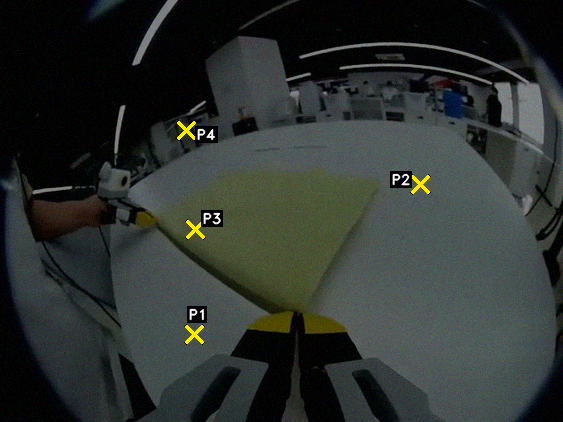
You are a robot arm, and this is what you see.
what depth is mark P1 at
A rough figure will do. Roughly 113 millimeters.
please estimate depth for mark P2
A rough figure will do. Around 218 millimeters.
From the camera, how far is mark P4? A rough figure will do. Mark P4 sits about 4390 millimeters away.
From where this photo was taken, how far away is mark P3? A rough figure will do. 233 millimeters or so.
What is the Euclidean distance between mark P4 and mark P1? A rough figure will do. About 5944 millimeters.
